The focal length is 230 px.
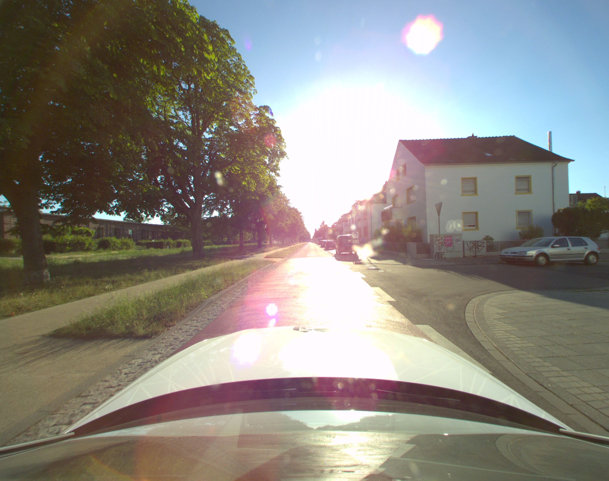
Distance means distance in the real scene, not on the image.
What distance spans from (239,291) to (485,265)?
12.5 m

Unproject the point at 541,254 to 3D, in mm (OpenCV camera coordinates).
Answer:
(11284, 716, 11062)

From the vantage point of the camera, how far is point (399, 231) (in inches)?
830

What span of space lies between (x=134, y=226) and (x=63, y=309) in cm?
6759

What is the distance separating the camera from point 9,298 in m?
5.61

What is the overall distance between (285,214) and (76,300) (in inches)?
1172

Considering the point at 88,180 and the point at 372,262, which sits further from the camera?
the point at 372,262

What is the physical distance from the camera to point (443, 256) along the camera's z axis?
15.3m

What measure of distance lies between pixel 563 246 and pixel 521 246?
59.0 inches

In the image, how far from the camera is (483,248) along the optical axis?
50.5ft

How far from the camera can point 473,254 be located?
15.4 m

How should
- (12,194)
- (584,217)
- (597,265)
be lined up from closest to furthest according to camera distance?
(12,194) → (597,265) → (584,217)

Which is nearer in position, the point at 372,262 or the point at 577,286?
the point at 577,286

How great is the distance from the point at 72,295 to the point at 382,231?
71.3ft

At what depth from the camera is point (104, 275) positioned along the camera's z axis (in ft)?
28.8

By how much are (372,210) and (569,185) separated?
22.2 m

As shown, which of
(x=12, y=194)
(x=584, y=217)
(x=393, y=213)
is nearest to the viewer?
(x=12, y=194)

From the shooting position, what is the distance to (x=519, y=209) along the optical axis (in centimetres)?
1913

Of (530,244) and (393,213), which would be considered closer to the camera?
(530,244)

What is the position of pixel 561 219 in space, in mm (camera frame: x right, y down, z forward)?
(18668, -1470, 16858)

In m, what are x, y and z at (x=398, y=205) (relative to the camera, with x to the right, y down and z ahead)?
(9.40, -3.50, 23.99)

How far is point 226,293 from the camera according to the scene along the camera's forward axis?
6583 mm

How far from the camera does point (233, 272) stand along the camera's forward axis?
31.9 ft
